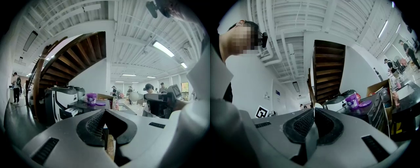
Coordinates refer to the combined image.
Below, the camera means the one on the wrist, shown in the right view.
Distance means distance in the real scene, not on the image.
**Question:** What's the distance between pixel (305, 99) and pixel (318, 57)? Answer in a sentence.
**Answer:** They're about 4.48m apart.

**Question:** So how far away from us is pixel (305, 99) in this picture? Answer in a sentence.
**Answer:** That's 4.98m.

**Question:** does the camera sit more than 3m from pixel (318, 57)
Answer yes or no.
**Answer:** No

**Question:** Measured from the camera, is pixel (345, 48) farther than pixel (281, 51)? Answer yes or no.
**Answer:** Yes

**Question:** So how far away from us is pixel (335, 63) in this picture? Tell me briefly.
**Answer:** Estimated at 1.67m.

